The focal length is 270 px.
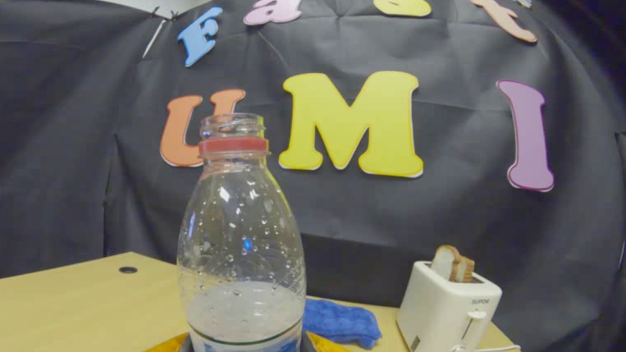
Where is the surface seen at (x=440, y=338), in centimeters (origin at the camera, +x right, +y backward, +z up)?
(23.1, -31.3, -27.3)

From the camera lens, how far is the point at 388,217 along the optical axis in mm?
581

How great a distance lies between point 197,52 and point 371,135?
835 mm

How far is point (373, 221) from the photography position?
0.590 m

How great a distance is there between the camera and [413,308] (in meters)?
0.433

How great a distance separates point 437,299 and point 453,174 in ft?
1.040

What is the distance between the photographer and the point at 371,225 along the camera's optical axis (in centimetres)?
59.0

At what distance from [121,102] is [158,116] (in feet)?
1.027

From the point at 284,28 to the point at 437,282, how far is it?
945mm

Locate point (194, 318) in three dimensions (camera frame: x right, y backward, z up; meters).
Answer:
(-0.047, -0.085, -0.067)

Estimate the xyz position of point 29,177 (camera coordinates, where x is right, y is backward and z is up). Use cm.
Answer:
(-104.7, -55.6, 6.9)

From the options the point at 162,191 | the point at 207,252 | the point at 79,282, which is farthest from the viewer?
the point at 162,191

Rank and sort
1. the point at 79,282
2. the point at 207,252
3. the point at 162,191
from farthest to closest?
the point at 162,191 > the point at 79,282 > the point at 207,252

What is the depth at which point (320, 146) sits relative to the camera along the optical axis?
66.9cm

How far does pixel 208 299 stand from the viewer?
0.278 ft

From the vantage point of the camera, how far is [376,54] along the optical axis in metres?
0.672

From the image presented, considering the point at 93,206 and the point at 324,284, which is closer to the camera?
the point at 324,284

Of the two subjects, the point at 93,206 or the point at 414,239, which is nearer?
the point at 414,239

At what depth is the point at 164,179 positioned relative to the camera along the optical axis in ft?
2.579

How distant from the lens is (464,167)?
53.8 cm

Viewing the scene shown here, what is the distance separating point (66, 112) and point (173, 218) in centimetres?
75.0

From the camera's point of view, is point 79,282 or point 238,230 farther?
point 79,282

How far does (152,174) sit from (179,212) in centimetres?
20.9
